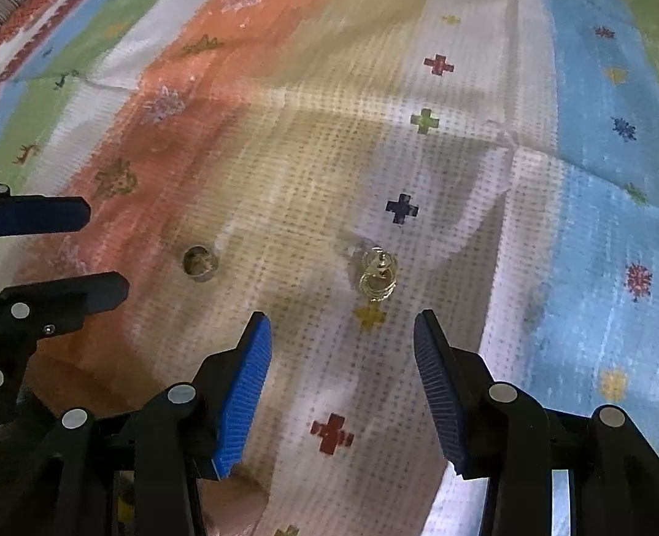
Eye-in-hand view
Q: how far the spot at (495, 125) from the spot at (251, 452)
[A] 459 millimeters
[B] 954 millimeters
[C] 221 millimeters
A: C
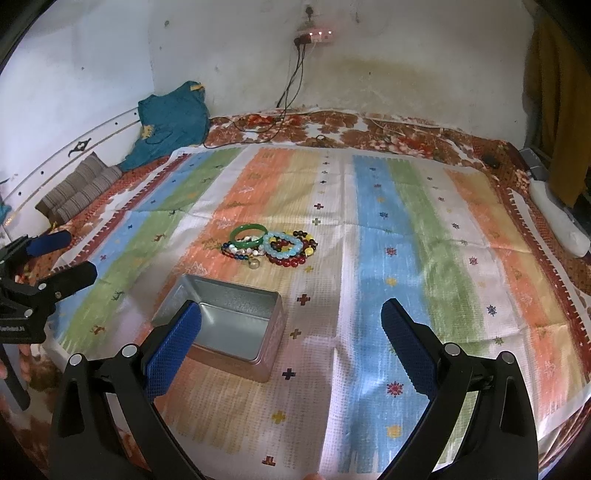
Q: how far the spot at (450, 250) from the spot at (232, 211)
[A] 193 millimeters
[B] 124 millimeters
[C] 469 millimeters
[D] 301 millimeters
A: C
